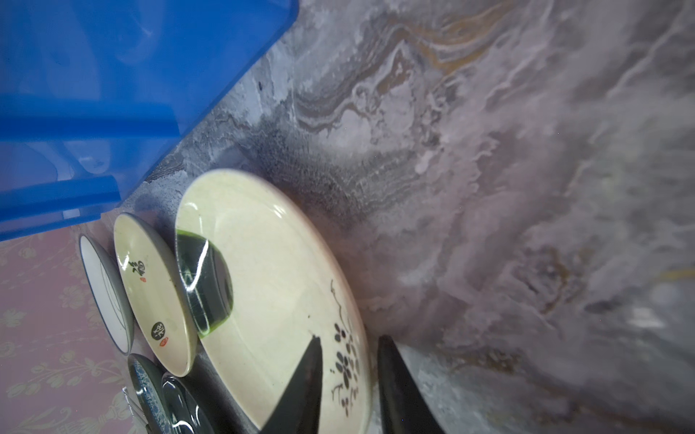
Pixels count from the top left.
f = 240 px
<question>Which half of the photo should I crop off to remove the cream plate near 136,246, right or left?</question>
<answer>left</answer>
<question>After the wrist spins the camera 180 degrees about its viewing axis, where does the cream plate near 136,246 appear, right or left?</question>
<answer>right</answer>
